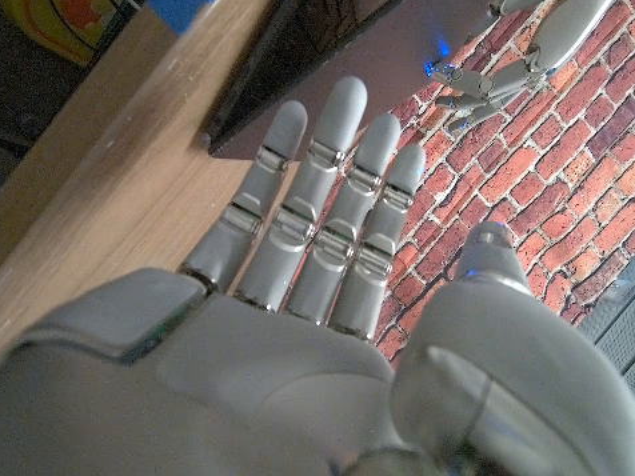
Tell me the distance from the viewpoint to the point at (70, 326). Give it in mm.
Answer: 58mm
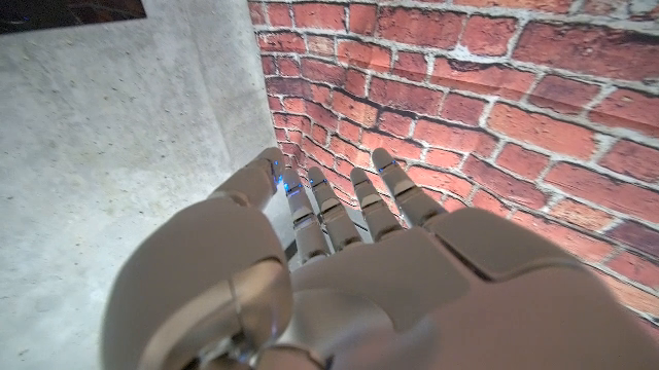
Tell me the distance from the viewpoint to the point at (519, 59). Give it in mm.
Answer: 433mm
